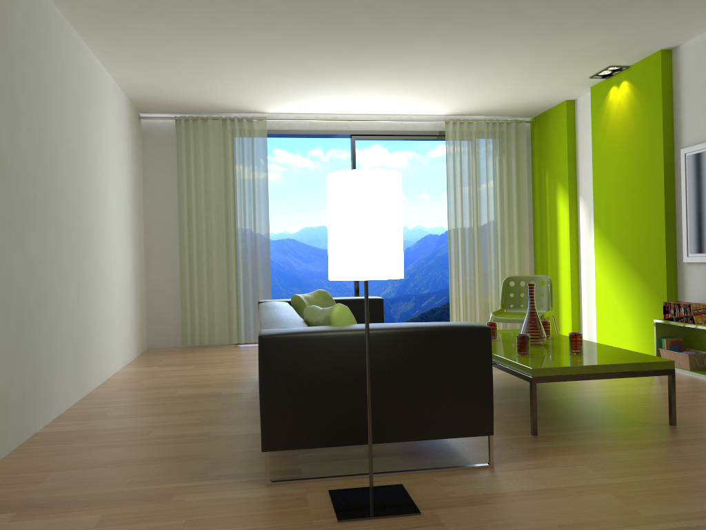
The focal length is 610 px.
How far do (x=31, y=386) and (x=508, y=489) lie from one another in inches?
102

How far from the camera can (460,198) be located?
731 cm

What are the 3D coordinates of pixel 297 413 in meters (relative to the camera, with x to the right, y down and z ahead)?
(-0.23, 0.61, 2.52)

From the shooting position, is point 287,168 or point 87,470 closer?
point 87,470

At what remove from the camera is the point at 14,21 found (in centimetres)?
329

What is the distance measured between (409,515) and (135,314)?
15.7 ft

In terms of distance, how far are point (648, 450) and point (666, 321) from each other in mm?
2370

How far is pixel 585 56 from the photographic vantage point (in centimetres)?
527

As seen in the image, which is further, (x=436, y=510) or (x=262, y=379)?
(x=262, y=379)

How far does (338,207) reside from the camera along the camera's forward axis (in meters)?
2.21

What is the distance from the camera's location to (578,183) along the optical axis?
6.72 metres

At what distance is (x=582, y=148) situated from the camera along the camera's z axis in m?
6.61

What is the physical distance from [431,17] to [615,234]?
2881 millimetres

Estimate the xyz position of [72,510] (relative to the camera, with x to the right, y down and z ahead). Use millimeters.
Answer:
(-1064, 930, 2321)

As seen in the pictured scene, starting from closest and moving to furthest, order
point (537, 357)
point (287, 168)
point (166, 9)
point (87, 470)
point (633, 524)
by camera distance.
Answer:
point (633, 524) → point (87, 470) → point (537, 357) → point (166, 9) → point (287, 168)

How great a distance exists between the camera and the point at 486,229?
7376 millimetres

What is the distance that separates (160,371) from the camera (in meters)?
5.36

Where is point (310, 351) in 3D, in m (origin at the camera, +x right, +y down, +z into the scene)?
(-0.18, 0.36, 2.53)

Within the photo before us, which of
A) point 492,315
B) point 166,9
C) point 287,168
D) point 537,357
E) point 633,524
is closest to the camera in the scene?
point 633,524

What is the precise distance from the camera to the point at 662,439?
3.01m

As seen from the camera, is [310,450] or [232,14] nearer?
[310,450]

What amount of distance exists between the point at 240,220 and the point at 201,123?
1.17 metres

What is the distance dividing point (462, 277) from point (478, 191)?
1.05 meters
